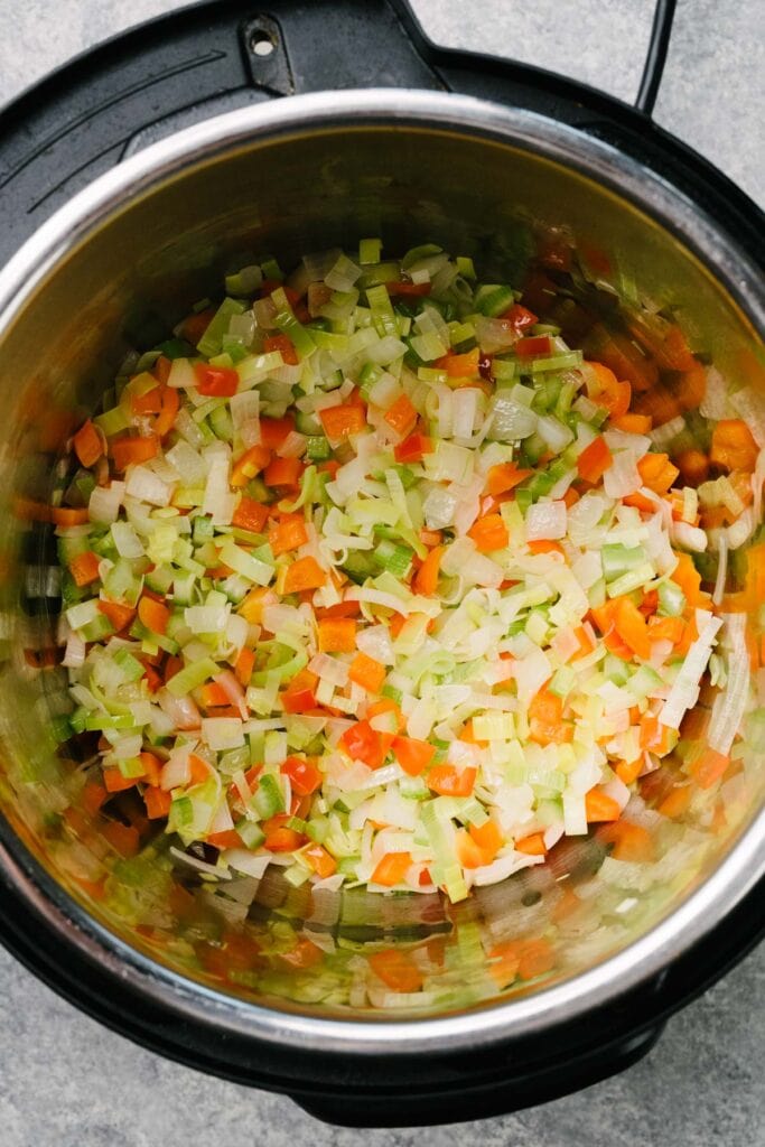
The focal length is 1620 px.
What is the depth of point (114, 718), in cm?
50.2
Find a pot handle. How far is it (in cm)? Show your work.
Pixel: (481, 1092)
Edges: (298, 1106), (650, 1051)
Span in the image = √((650 − 298)² + (1106 − 1051)²) = 356 px
Actual span ≈ 10.5 cm
Depth = focal length × actual span ÷ span in the image = 1620 × 10.5 ÷ 356 = 47.8 cm
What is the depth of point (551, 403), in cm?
51.5
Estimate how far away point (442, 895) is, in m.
0.51
